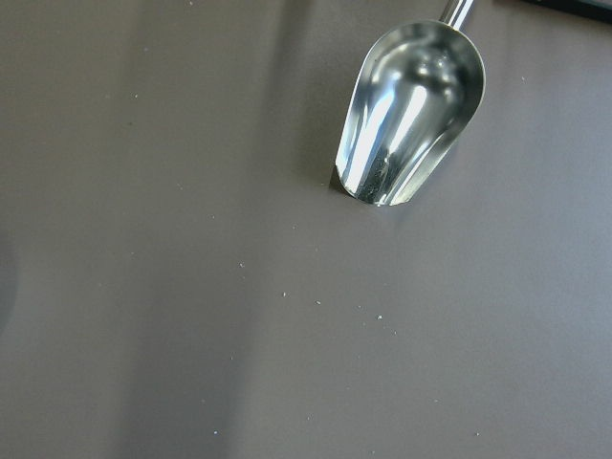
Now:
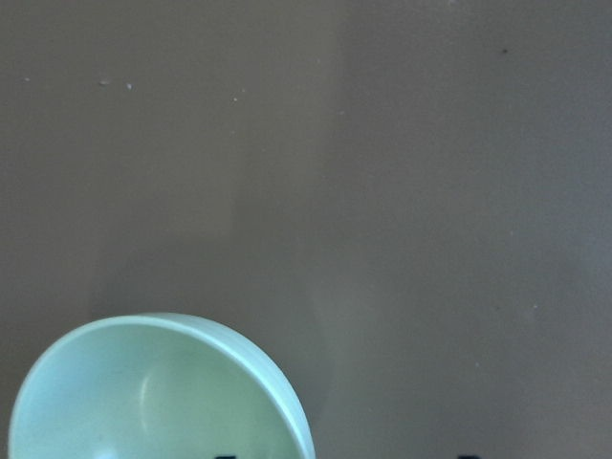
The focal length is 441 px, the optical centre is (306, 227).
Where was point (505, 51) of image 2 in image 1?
[127, 121]
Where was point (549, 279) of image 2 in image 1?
[137, 236]
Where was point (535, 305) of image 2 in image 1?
[130, 249]
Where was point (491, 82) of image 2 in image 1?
[119, 135]
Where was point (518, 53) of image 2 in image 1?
[133, 123]
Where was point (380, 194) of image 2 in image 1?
[55, 186]
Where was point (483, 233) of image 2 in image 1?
[107, 210]
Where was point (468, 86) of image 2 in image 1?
[107, 135]
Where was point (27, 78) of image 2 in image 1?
out of view
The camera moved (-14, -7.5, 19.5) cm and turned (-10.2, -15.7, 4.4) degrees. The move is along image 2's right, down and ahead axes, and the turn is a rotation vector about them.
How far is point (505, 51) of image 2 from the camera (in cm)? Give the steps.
Same point in image 1: (127, 121)
Lens distortion: small
With the camera's turn undone = (127, 121) rotated by (10.2, 15.7, -4.4) degrees = (241, 54)
Parallax in x = 241 - 505 = -264 px
Pixels from centre = 241 - 306 = -65 px
Depth = (focal length · move right - pixels from centre · move ahead) / parallax = (441 · (-14) - (-65) · 19.5) / (-264) = (-6174 - (-1267.5)) / (-264) = -4906.5 / (-264) = 18.6 cm
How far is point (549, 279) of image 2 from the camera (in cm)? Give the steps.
Same point in image 1: (137, 236)
Lens distortion: small
With the camera's turn undone = (137, 236) rotated by (10.2, 15.7, -4.4) degrees = (263, 166)
Parallax in x = 263 - 549 = -286 px
Pixels from centre = 263 - 306 = -43 px
Depth = (focal length · move right - pixels from centre · move ahead) / parallax = (441 · (-14) - (-43) · 19.5) / (-286) = (-6174 - (-838.5)) / (-286) = -5335.5 / (-286) = 18.7 cm
